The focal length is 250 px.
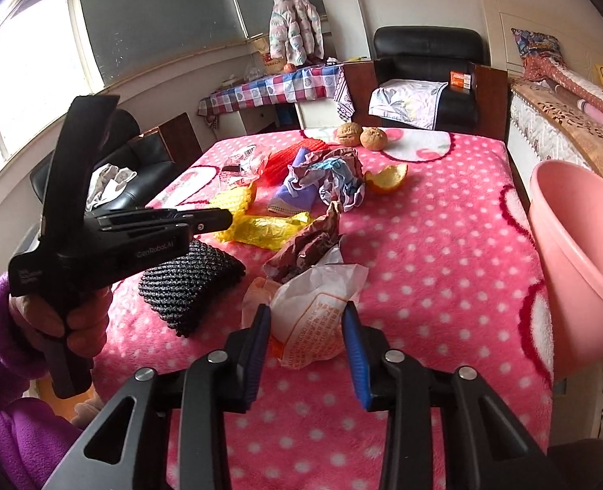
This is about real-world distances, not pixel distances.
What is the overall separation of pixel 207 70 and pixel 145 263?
2.34m

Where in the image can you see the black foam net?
(191, 280)

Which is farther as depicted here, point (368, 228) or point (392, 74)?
point (392, 74)

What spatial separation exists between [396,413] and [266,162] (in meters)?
0.30

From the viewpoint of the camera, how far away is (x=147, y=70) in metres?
1.25

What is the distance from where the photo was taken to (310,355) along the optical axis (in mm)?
117

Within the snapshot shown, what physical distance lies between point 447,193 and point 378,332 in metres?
0.19

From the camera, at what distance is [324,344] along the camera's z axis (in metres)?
0.12

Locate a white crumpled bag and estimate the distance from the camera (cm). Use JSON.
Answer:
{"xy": [317, 307], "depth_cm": 11.5}

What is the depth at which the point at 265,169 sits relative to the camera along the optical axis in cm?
30.4

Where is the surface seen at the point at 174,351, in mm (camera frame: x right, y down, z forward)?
(-95, 80, 158)

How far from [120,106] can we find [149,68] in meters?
0.38

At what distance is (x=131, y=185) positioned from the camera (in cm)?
99.1

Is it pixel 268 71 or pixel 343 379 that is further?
pixel 268 71

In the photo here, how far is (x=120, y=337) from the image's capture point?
0.574 ft

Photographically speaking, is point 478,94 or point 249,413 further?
point 478,94

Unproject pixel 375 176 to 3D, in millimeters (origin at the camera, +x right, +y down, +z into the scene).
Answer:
(77, -71, 245)

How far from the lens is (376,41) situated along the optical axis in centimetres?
129.8

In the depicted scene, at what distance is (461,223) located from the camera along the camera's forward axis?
185mm
